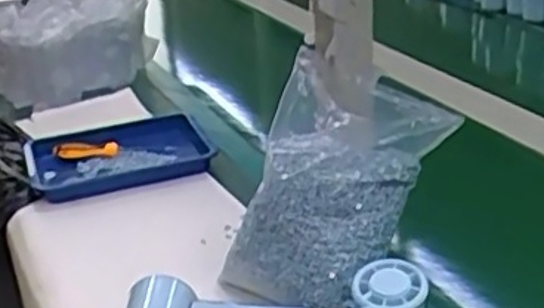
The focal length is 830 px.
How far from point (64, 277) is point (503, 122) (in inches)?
22.76

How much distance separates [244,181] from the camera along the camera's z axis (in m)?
0.927

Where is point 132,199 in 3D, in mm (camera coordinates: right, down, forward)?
(-149, 48, 901)

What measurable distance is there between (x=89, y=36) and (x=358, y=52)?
62.6 centimetres

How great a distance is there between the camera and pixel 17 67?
1169 mm

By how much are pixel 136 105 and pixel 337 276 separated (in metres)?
0.554

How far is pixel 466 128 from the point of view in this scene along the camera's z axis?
1081 mm

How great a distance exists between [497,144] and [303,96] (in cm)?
43.4

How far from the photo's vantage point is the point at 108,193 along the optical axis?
3.051 ft

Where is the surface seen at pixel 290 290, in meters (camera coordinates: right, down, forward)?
(0.015, 0.111, 0.675)

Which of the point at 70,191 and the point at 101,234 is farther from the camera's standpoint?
the point at 70,191

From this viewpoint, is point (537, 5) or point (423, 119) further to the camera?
point (537, 5)

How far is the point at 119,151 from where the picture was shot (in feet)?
3.286

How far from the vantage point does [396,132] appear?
0.655 meters

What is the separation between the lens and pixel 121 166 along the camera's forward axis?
3.218ft

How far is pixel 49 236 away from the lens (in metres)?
0.856

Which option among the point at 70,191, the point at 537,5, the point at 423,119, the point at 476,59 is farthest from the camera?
the point at 476,59

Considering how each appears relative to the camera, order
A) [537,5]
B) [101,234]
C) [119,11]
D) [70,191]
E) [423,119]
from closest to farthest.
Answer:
[423,119], [101,234], [70,191], [119,11], [537,5]

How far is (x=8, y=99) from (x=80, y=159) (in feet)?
0.890

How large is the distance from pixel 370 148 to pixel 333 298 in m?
0.122

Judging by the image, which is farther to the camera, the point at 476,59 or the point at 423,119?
the point at 476,59

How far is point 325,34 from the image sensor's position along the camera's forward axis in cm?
67.8

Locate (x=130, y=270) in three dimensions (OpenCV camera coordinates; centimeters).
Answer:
(-13.1, 10.8, 78.3)
